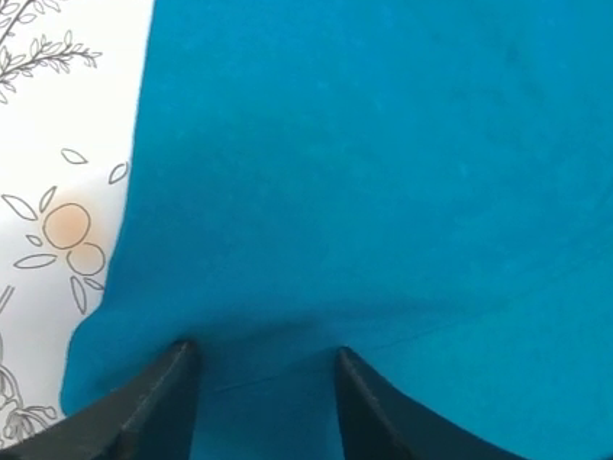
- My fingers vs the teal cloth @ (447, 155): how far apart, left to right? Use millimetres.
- right by 48 mm
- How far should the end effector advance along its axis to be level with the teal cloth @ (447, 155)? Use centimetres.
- roughly 3.8 cm
